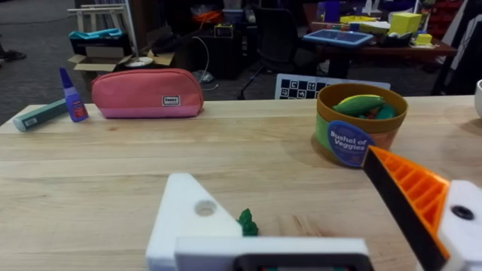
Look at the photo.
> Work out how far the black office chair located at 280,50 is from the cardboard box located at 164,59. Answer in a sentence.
My estimate is 1474 mm.
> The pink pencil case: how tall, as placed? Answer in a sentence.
Its top is 95 mm up.
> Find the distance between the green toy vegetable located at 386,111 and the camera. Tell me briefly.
Roughly 446 mm.
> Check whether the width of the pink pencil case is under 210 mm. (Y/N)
Y
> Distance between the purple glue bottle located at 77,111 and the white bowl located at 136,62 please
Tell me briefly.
roughly 2629 mm
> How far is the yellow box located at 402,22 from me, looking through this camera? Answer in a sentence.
I'd say 1468 mm.
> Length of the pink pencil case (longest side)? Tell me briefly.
Roughly 237 mm at its longest.
